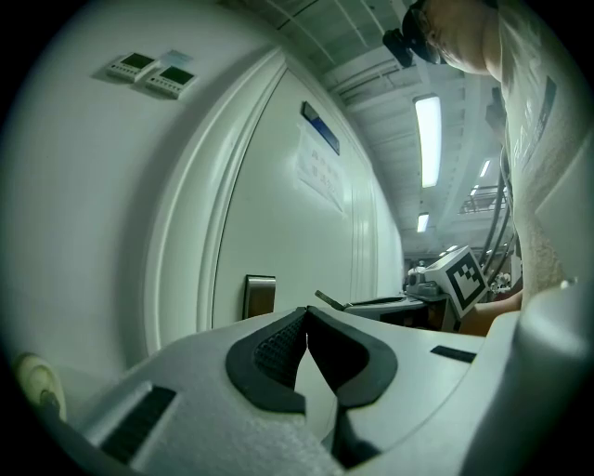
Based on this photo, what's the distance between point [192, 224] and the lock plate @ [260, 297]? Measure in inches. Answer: 7.4
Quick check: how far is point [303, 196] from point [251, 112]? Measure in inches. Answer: 10.5
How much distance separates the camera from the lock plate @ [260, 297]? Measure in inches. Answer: 10.7
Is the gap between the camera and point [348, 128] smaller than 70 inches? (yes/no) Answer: yes
